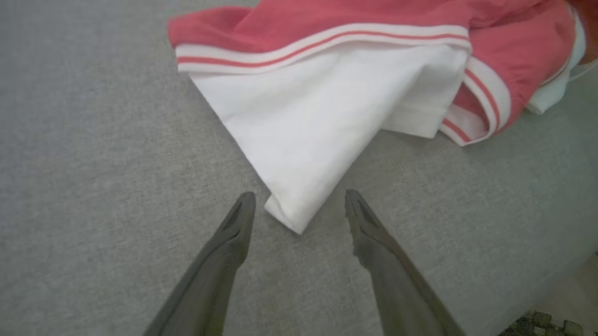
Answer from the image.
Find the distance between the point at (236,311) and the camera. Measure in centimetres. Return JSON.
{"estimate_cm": 9.9}
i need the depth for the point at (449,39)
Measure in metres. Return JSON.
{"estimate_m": 0.120}
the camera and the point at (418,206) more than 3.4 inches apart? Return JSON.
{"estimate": true}
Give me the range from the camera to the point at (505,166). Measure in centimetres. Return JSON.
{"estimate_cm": 15.2}
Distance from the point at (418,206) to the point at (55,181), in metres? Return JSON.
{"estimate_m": 0.187}
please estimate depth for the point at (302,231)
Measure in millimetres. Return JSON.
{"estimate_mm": 108}
